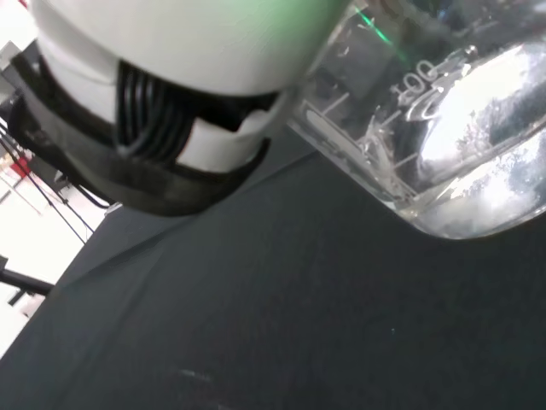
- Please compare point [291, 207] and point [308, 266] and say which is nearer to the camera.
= point [308, 266]
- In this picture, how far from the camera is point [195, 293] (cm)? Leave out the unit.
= 42.8
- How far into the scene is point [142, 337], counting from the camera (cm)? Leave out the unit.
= 43.3
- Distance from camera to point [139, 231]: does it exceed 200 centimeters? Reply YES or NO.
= NO
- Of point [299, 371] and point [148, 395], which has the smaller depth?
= point [299, 371]
